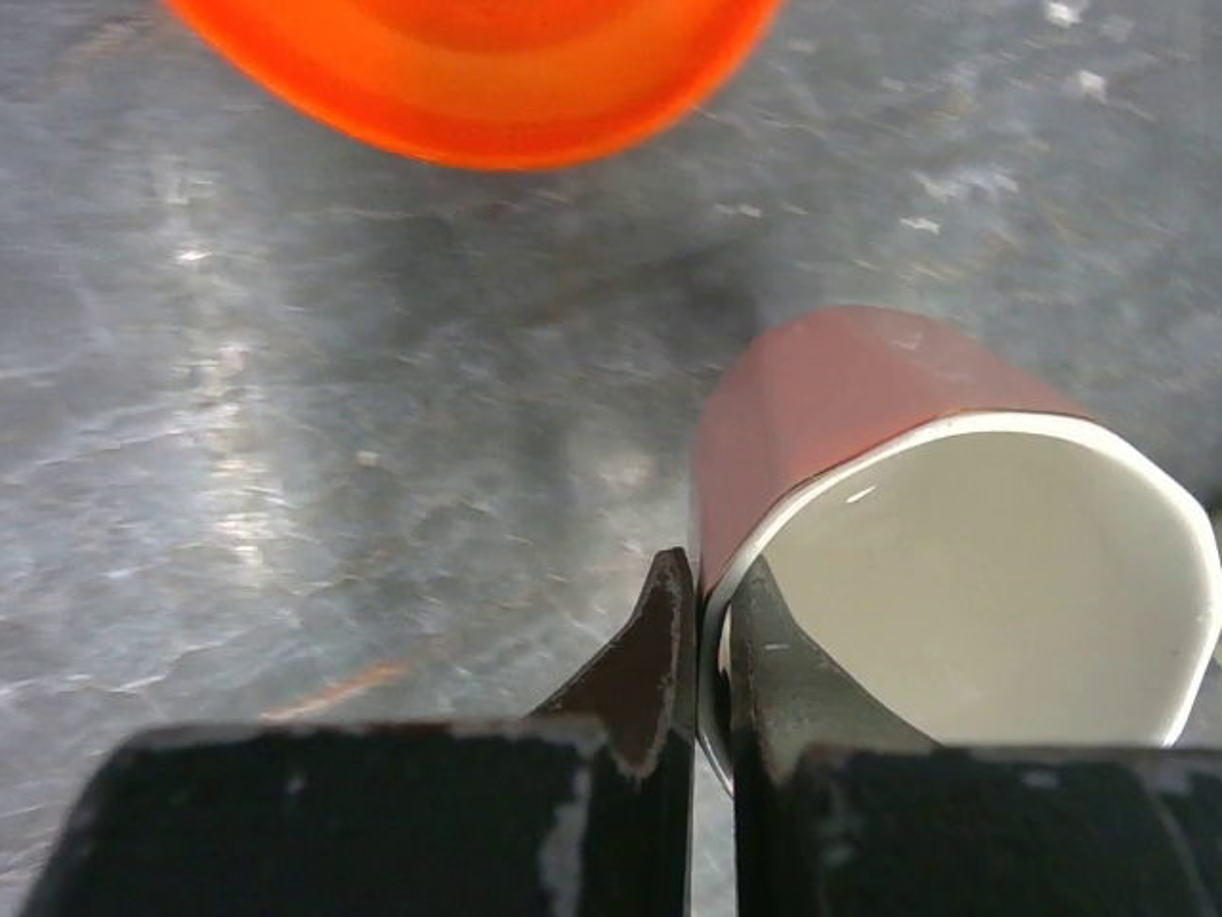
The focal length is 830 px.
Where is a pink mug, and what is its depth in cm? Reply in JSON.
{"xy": [988, 549], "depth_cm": 17.0}
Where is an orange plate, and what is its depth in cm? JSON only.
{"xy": [482, 85], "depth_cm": 18.4}
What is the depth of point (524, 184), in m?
0.204
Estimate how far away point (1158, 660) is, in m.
0.142
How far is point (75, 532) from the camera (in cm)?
19.0
